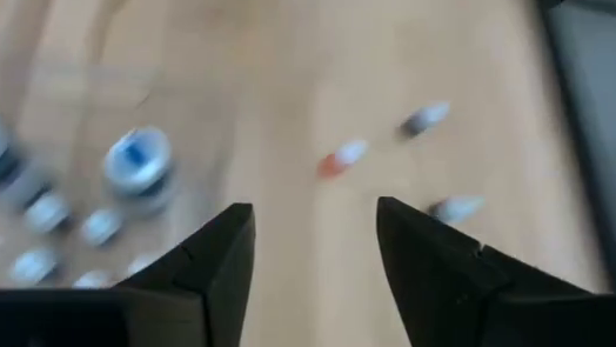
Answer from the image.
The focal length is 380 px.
teleop check: sideways distance from claw to the tray at (197, 143)?
(A) left by 7.7 cm
(B) right by 7.7 cm
=> (A)
Compute the distance along the gripper's forward axis from the finger tips to the tray at (197, 143).
(A) 18.8 cm
(B) 33.2 cm
=> (A)
